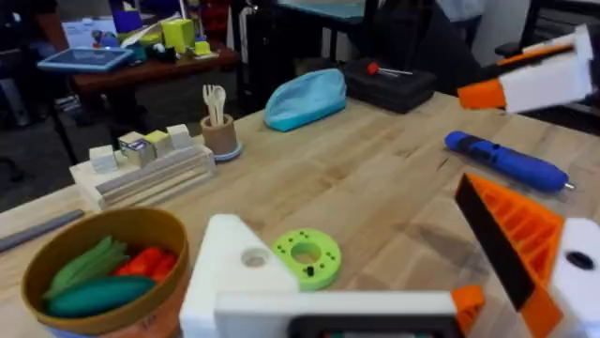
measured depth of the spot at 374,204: 21.1 inches.
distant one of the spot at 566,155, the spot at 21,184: The spot at 21,184.
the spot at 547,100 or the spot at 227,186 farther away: The spot at 227,186.
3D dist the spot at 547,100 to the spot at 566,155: 19.8 inches.
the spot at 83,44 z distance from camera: 61.6 inches.
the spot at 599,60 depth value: 10.6 inches.
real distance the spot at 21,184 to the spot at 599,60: 101.5 inches.
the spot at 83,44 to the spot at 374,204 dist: 64.4 inches.
